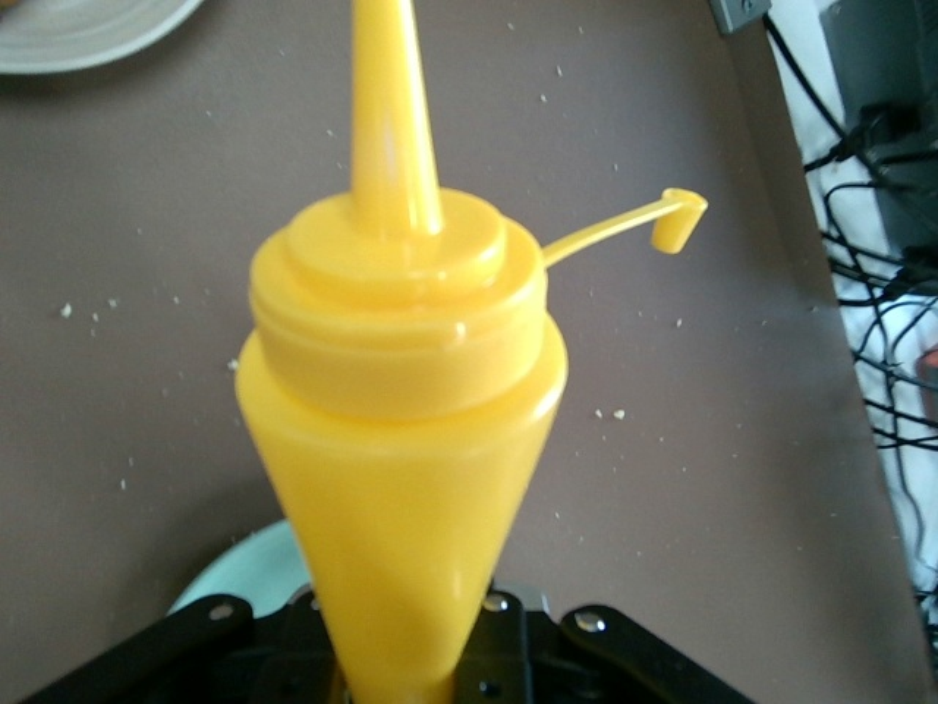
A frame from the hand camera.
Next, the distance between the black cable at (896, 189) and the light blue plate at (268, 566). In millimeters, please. Roughly 524 mm.
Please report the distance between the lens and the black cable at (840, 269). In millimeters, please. 456 mm or so.
